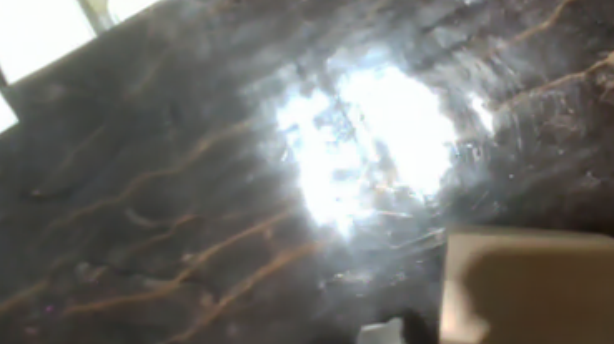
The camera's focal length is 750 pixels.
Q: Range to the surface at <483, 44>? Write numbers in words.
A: two hundred forty-two millimetres
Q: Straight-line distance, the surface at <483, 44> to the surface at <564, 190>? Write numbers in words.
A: fifty-five millimetres
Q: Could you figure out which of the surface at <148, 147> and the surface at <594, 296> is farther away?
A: the surface at <148, 147>
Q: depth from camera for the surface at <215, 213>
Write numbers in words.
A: two hundred fifty-five millimetres
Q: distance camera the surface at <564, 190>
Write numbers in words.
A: two hundred thirty-six millimetres
